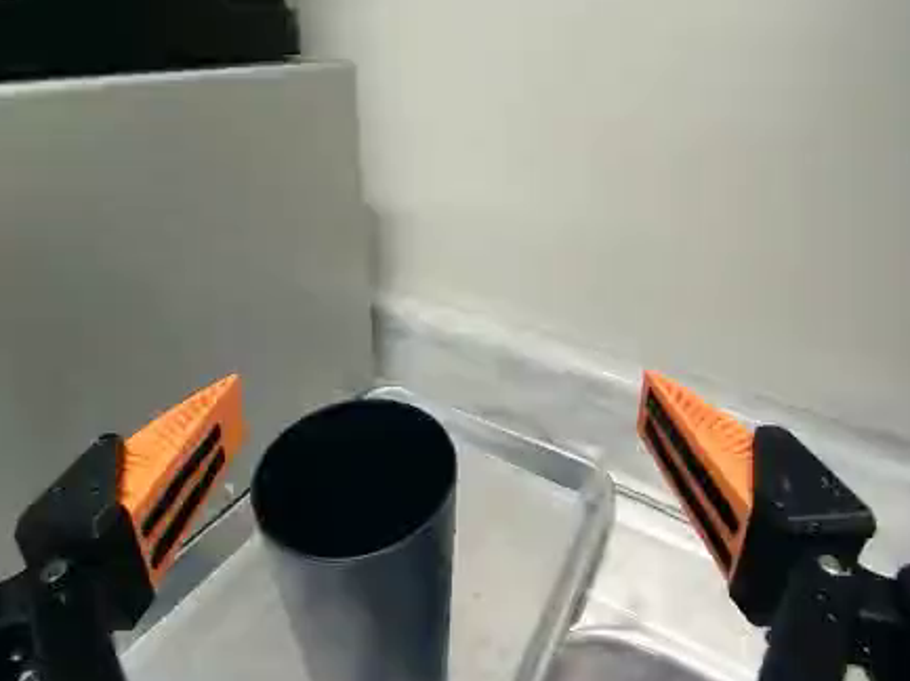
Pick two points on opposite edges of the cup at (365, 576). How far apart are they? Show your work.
Real size ~ 7.6 cm
Edges: (275, 573), (451, 580)
Size in the image = sqrt((451 - 275)**2 + (580 - 573)**2) = 176 px
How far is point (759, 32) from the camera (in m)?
0.298
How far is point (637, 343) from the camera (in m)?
0.406
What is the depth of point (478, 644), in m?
0.310
